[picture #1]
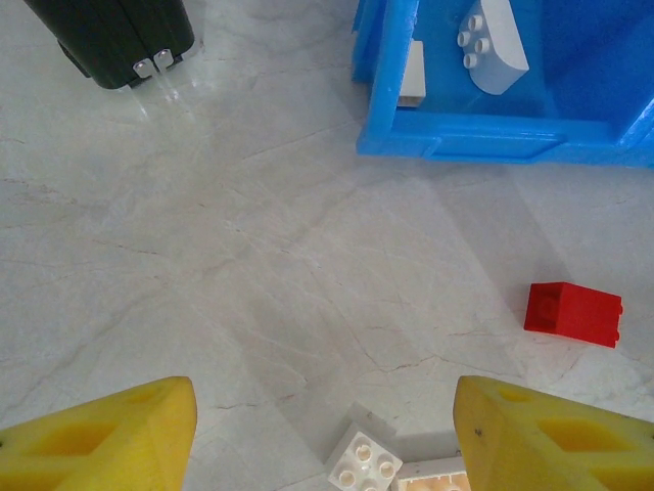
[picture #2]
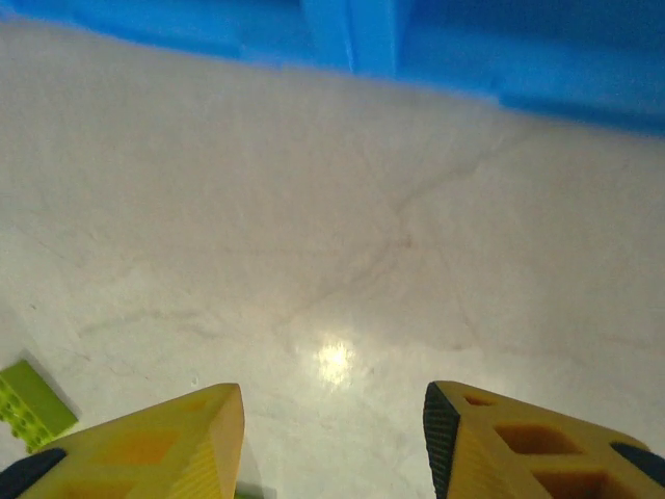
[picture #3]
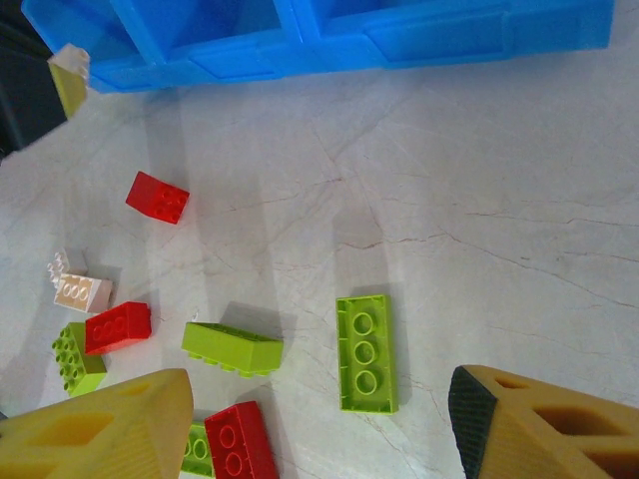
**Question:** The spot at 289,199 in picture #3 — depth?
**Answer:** 0.288 m.

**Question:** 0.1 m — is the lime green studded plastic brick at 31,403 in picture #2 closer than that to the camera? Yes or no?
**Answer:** No.

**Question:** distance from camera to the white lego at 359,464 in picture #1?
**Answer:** 0.222 m.

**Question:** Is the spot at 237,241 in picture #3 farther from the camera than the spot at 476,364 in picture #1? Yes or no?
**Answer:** Yes.

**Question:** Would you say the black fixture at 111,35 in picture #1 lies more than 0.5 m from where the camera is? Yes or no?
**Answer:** No.

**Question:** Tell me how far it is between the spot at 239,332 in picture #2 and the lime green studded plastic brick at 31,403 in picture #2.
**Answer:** 0.182 m.

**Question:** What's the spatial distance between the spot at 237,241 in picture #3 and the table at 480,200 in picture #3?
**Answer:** 0.179 m.

